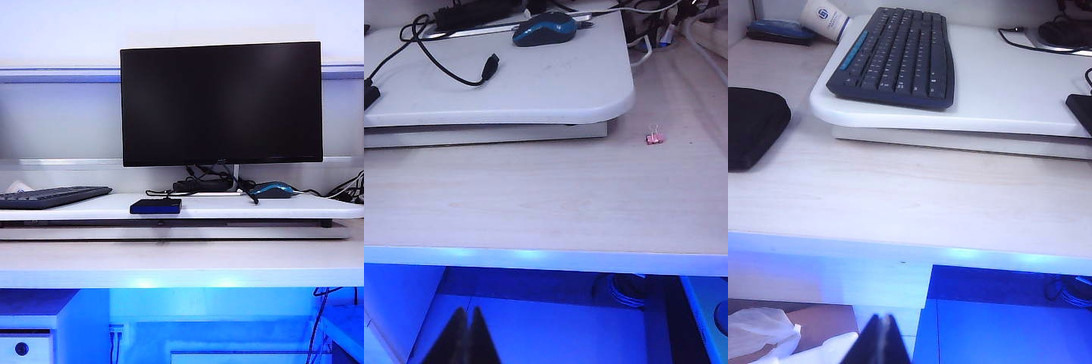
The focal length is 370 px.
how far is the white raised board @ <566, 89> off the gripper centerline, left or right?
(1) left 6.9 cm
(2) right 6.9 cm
2
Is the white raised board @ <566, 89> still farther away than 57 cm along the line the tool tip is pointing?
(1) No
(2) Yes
1
